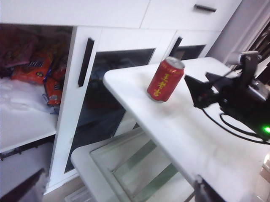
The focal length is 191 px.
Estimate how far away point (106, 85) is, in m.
0.511
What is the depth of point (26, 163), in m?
0.939
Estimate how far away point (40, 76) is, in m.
0.712
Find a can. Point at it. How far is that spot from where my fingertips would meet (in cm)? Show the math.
Where the fingertips would meet: pixel (119, 178), depth ≈ 9.5 cm
Can: pixel (166, 79), depth ≈ 46.9 cm
Ahead = object depth - fingertip depth = 46.9 - 9.5 = 37.4 cm
Right of the fingertips ≈ 7.7 cm
Down from the fingertips ≈ -9.1 cm
Total distance = √(ahead² + right² + down²) = √(37.4² + 7.7² + (-9.1)²) = 39.3 cm
